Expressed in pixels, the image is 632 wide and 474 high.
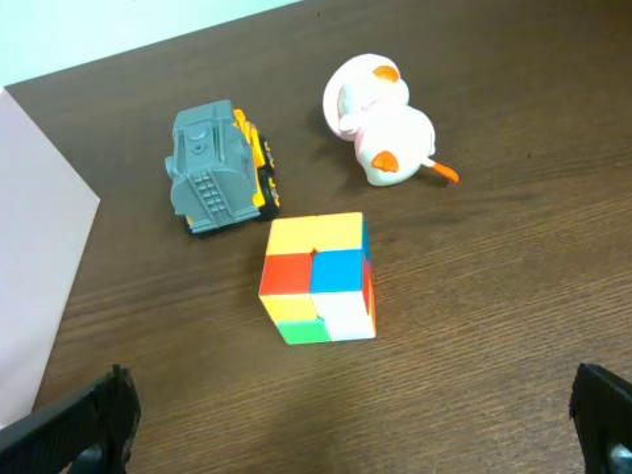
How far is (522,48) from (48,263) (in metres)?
0.420

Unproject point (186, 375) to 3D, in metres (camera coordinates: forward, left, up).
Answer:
(0.241, 0.071, -0.077)

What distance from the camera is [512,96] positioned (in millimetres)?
341

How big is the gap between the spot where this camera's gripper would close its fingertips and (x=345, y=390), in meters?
0.130

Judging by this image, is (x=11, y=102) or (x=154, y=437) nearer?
(x=154, y=437)

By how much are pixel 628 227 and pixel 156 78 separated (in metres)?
0.472

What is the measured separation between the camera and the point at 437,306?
0.235m

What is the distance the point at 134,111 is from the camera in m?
0.447

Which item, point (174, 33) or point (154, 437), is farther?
point (174, 33)

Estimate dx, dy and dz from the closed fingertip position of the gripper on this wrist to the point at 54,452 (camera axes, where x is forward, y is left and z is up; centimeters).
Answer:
(-2.1, 4.9, -0.1)

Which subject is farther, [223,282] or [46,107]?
[46,107]

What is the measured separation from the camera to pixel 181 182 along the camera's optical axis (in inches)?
10.26

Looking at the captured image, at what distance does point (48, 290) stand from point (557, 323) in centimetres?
29.2

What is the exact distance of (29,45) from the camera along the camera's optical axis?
21.04 inches

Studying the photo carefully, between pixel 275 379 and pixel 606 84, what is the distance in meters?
0.337

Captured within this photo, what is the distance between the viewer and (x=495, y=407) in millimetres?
195

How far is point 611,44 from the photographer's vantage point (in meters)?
0.360

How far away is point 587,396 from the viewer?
84 mm

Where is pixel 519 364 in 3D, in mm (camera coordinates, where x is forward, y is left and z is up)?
(205, -101, -63)

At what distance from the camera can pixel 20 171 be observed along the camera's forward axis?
269 millimetres

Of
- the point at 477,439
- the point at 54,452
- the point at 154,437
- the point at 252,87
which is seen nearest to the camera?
the point at 54,452

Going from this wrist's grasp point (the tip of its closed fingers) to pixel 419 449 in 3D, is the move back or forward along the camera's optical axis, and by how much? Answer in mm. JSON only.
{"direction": "forward", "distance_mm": 97}

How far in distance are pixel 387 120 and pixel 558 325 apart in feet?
0.514

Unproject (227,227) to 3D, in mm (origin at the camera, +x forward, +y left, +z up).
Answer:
(310, 63, 7)

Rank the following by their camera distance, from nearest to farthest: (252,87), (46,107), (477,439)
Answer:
(477,439), (252,87), (46,107)

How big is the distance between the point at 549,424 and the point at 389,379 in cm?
7.5

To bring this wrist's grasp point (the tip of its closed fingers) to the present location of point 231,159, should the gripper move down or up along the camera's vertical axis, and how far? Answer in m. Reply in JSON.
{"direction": "up", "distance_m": 0.081}
